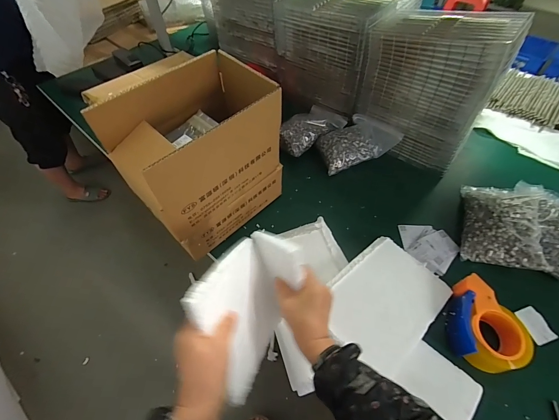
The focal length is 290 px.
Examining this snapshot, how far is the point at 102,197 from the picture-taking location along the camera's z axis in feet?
5.69

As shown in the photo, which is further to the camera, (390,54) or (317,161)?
(317,161)

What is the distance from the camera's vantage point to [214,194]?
502 mm

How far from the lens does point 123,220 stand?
1734 mm

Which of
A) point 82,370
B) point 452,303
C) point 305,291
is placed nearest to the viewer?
point 305,291

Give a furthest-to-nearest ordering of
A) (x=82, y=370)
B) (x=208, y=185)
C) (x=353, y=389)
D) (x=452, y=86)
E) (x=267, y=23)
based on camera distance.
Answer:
(x=82, y=370)
(x=267, y=23)
(x=452, y=86)
(x=208, y=185)
(x=353, y=389)

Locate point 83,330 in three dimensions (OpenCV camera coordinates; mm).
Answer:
(-986, 605, 1429)

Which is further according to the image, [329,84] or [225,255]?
[329,84]

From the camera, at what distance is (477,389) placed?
0.47 metres

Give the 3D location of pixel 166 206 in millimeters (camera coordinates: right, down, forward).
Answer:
(-174, -5, 437)

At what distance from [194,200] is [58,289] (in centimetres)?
155.9

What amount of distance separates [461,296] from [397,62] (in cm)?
52.0

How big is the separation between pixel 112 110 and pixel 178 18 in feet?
3.99

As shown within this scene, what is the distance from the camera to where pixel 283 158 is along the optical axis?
794mm

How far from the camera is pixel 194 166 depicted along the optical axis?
1.393 feet

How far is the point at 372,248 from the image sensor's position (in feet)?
1.94

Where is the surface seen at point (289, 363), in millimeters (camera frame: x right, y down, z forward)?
(16, 247, 464)

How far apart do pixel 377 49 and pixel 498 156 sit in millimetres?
563

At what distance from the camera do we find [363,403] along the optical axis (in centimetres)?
30.7

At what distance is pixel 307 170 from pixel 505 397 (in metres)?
0.60

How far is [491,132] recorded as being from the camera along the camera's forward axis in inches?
35.99

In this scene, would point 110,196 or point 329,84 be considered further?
point 110,196

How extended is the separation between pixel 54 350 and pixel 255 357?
4.438 ft
